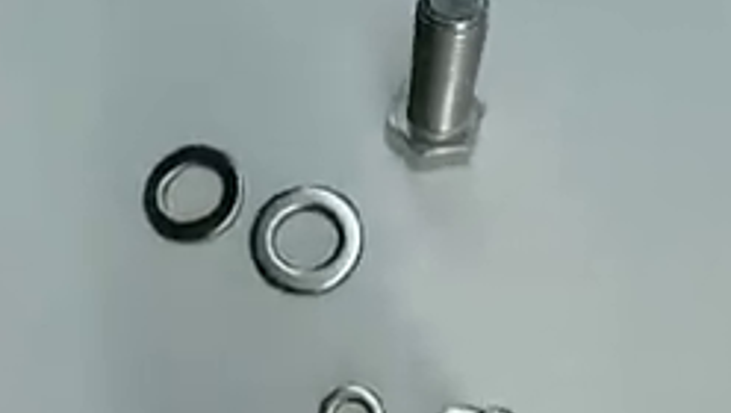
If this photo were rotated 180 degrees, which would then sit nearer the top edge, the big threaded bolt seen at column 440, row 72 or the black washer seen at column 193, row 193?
the black washer

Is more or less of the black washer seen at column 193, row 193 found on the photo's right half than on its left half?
less

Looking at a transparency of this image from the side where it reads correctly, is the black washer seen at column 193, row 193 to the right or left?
left

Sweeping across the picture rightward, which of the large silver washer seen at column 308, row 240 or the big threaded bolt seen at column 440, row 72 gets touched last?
the big threaded bolt

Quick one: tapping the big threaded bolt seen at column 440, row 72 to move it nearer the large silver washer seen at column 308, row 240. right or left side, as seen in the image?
right

